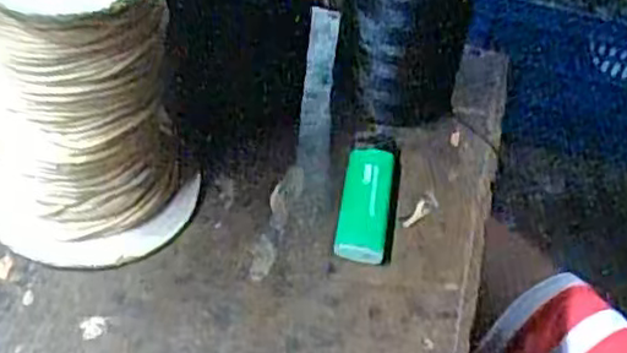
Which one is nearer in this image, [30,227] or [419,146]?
[30,227]

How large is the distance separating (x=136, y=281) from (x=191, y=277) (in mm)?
25

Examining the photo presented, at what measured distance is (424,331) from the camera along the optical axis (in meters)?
0.356

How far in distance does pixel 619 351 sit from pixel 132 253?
0.315 metres

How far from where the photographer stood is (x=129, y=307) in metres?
0.349

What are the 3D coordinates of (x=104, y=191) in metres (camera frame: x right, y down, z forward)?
(-0.093, 0.007, 0.352)

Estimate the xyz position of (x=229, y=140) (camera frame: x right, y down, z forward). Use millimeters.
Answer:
(-43, -18, 405)

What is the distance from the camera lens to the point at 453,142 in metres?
0.443

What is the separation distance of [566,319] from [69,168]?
1.099 ft

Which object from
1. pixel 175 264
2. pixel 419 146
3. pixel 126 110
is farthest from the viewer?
pixel 419 146

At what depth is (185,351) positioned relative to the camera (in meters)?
0.338

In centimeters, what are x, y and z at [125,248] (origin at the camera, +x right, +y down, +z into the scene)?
(-8.7, 3.3, 36.6)

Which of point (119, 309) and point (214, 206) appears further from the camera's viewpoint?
point (214, 206)

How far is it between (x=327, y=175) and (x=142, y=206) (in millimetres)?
101

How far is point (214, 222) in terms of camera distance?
1.270 feet

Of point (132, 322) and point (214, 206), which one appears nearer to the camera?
point (132, 322)

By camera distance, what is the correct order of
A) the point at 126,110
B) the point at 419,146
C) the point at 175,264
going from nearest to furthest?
the point at 126,110, the point at 175,264, the point at 419,146

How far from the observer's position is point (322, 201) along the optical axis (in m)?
0.407

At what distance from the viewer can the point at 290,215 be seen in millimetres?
398

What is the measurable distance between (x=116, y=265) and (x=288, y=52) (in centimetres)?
14.1

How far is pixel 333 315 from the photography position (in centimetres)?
35.8

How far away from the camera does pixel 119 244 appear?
36.6cm

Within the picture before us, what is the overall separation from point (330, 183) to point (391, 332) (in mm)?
92
